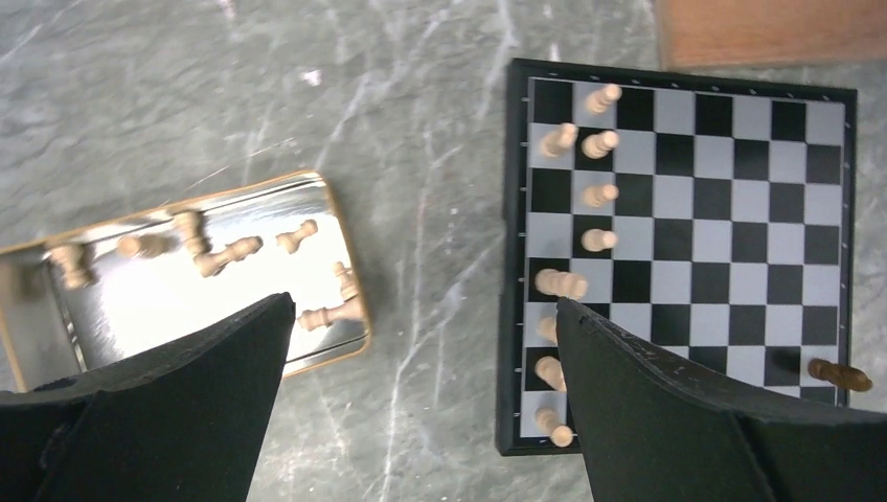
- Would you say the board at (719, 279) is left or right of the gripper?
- For the board at (719, 279), it's right.
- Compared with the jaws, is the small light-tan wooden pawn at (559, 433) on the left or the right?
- Looks like right.
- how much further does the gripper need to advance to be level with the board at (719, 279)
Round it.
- The board at (719, 279): 0.12 metres.
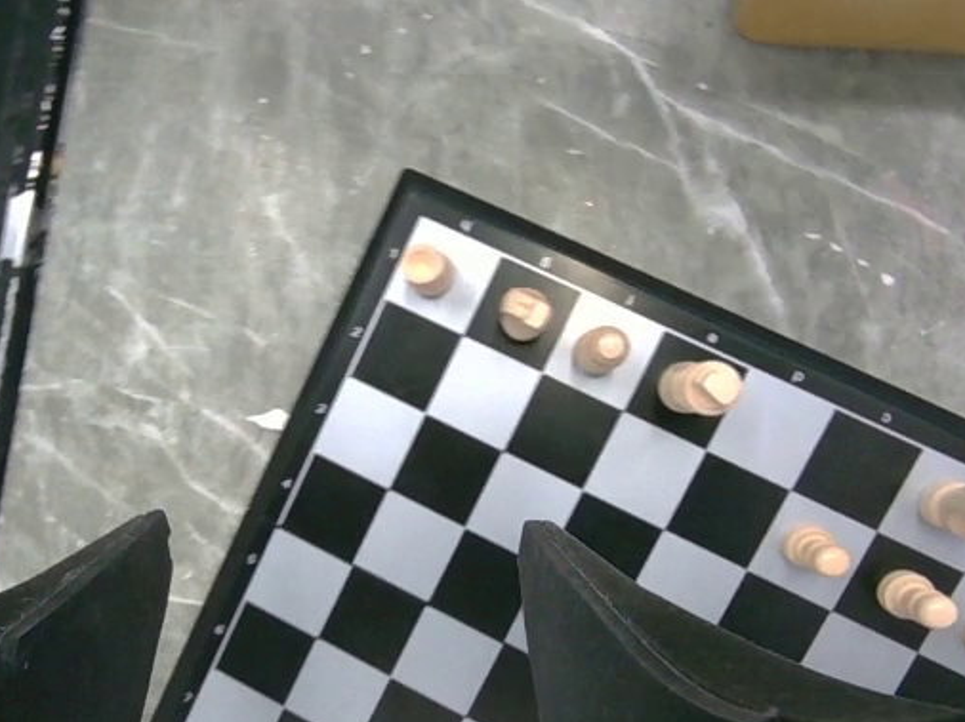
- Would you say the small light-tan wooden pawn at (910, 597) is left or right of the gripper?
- For the small light-tan wooden pawn at (910, 597), it's right.
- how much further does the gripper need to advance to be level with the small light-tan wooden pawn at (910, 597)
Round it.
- The small light-tan wooden pawn at (910, 597): 0.05 metres.
